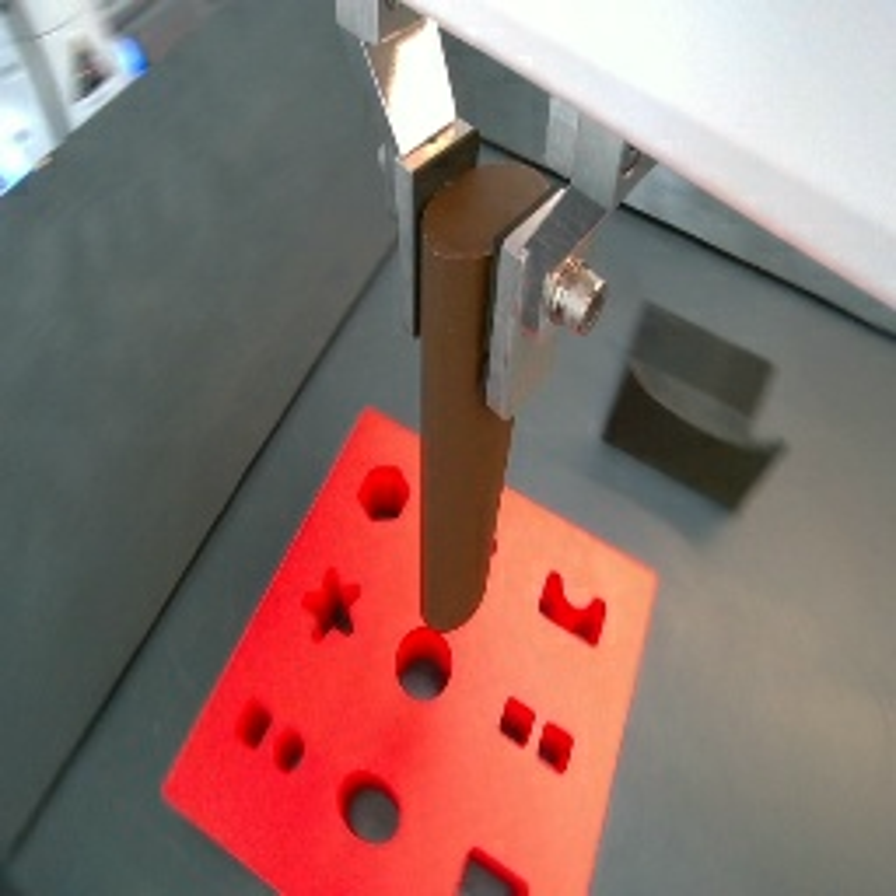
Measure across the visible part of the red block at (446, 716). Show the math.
Actual size ≈ 22.4 cm
Endpoints: (258, 615), (606, 802)
Size in the image = √((606 − 258)² + (802 − 615)²) = 395 px
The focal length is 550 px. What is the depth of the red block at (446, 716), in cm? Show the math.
Depth = focal length × actual size ÷ size in the image = 550 × 22.4 ÷ 395 = 31.2 cm
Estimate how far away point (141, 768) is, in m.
0.353
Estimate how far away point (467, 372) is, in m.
0.146
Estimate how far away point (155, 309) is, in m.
0.387
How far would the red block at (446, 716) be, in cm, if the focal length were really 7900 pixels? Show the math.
Depth = focal length × actual size ÷ size in the image = 7900 × 22.4 ÷ 395 = 448.0 cm
